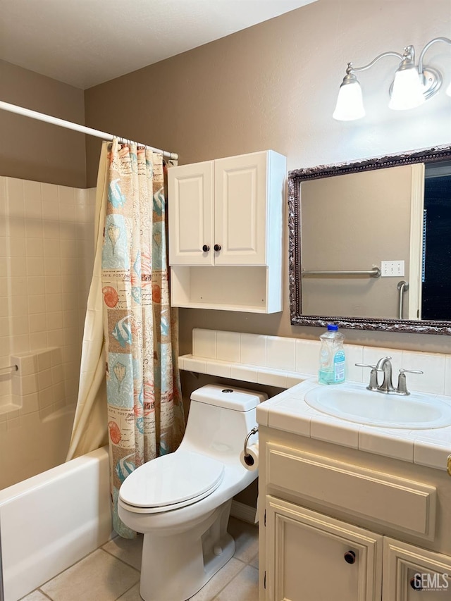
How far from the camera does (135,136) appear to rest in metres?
2.48

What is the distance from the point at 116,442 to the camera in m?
1.96

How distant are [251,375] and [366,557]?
0.91m

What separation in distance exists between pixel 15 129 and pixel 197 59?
111 centimetres

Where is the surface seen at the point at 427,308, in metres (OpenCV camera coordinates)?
(0.77, 0.03, 1.60)

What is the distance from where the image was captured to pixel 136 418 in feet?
6.57

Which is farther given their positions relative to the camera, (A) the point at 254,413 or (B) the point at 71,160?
(B) the point at 71,160

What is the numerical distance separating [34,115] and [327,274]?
1351 millimetres

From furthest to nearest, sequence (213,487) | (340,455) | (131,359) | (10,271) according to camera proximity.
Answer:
(10,271), (131,359), (213,487), (340,455)

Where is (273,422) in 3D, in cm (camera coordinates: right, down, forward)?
(16, 41, 140)

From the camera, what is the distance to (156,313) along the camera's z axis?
2.19 meters

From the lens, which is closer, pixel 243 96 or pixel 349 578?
pixel 349 578

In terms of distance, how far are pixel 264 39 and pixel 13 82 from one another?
146 cm

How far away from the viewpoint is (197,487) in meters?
1.58

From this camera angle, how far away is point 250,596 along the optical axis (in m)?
1.67

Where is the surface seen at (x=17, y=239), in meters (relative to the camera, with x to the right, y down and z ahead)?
(-1.19, -0.35, 2.41)

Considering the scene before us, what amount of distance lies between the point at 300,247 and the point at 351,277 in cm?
27

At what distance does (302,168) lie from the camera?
1854mm

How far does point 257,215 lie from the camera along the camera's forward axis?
183cm

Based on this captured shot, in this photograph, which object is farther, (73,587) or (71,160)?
(71,160)

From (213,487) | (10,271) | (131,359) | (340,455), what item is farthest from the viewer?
(10,271)

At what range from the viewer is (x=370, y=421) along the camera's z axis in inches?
49.8

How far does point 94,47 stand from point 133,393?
1.81 meters
